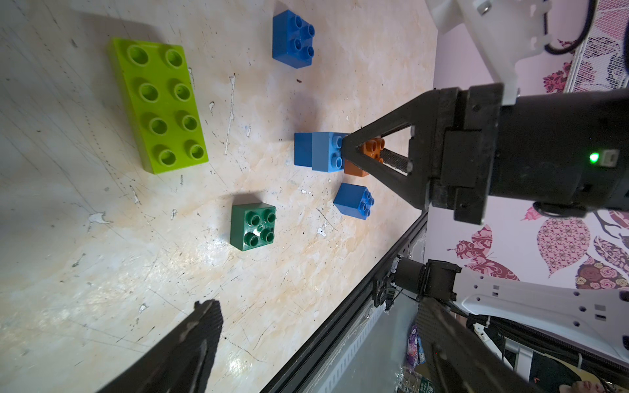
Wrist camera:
- Report fingertip-to-blue square at (293, 31) range. Give it in mm. Just the number.
= 196
- Lateral offset, tool tip to the green square at (252, 233)? Give it in mm. Just the number. Use signs: + is right.
= -52
- At what distance from the camera does the green square at (252, 233) appear? Give it in mm. Just the number.
= 177
